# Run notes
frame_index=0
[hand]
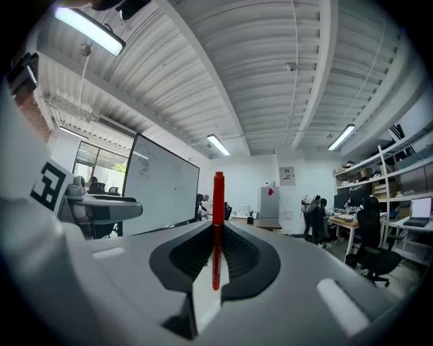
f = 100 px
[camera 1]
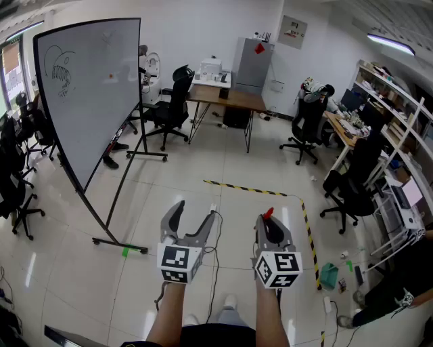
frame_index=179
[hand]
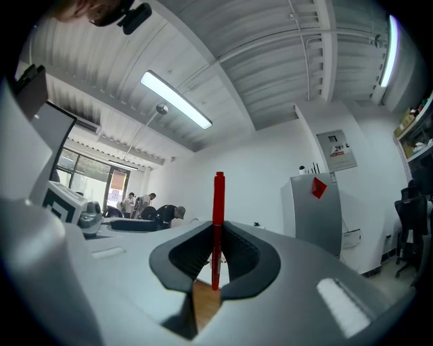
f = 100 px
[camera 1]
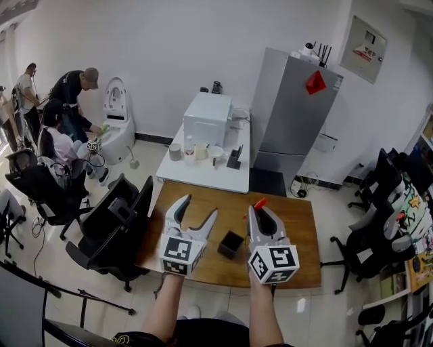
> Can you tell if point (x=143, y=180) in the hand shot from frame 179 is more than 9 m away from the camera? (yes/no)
no
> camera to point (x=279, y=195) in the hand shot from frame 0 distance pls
2.66 m
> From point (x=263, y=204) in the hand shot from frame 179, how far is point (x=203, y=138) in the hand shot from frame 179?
1.98 m
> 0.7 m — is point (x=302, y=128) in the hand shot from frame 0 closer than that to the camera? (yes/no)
no
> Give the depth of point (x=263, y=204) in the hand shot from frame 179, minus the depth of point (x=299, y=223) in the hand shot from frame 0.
-0.84 m
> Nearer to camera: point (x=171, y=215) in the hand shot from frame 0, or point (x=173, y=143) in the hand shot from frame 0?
point (x=171, y=215) in the hand shot from frame 0
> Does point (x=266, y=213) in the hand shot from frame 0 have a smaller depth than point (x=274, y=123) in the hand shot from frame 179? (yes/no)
no
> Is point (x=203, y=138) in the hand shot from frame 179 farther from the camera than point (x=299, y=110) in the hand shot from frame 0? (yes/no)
yes
